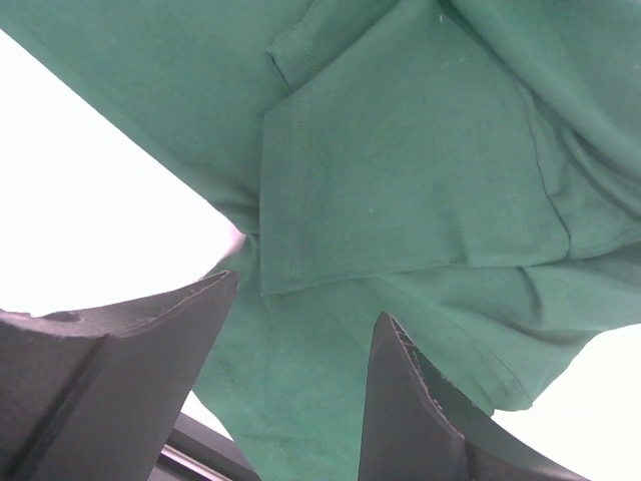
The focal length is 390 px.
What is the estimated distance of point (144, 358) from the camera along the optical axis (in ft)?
0.275

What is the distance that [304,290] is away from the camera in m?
0.246

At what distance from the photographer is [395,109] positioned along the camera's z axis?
229mm

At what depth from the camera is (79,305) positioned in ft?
0.745

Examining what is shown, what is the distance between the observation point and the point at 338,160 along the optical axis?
23.2cm

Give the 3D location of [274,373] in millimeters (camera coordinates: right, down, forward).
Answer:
(-30, 82, 251)

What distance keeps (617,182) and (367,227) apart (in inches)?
6.37

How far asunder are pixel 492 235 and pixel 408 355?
149mm

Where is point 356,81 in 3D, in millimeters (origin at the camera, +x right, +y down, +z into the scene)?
(20, -95, 225)

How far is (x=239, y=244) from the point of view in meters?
0.237

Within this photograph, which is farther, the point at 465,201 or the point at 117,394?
the point at 465,201

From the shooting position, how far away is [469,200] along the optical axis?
233 millimetres

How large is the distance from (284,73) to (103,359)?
19.7 centimetres

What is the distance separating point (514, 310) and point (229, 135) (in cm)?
20.5

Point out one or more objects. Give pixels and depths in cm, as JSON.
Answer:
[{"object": "green t-shirt", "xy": [402, 150], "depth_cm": 23.1}]

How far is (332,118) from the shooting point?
22.7 cm
